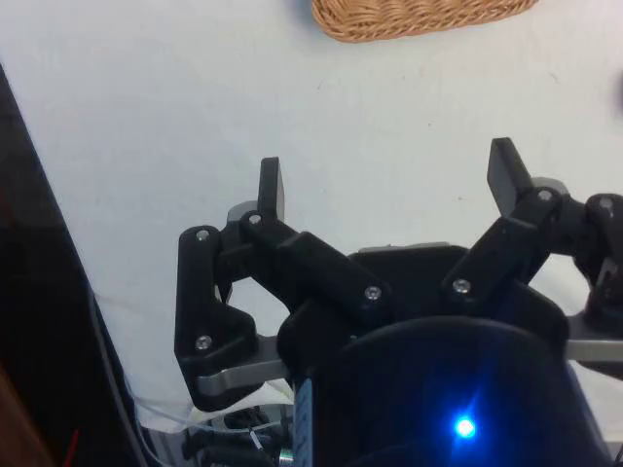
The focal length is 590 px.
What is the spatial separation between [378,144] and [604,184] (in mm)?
261

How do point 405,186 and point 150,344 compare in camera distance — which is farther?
point 150,344

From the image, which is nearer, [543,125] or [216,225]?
[543,125]

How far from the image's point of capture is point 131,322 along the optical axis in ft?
2.63

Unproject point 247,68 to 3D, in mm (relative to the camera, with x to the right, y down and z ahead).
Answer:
(-64, -171, 579)

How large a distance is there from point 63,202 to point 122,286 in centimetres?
13.6

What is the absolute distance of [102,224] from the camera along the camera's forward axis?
699 millimetres

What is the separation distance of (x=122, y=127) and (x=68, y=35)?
0.10 meters

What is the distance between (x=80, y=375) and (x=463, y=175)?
3.657 feet

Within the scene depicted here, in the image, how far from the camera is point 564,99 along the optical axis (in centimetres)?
60.1

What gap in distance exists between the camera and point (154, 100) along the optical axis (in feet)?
1.97

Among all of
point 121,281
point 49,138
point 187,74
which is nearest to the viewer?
point 187,74

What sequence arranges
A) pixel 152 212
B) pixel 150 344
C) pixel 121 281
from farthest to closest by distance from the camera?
pixel 150 344
pixel 121 281
pixel 152 212

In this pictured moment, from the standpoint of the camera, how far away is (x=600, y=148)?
63.7 cm

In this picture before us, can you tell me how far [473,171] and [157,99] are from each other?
1.130 feet

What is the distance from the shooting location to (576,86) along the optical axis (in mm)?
592

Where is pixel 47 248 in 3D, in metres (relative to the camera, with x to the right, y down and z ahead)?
(-0.612, 0.011, 1.372)

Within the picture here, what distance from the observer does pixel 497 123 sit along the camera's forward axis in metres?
0.62

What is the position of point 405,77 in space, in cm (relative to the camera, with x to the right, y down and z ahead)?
(9.1, -16.4, 58.5)

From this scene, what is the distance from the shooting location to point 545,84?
1.939 ft

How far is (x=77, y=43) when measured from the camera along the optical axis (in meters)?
0.56

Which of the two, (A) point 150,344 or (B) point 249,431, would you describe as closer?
(A) point 150,344

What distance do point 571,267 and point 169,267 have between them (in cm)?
49.9
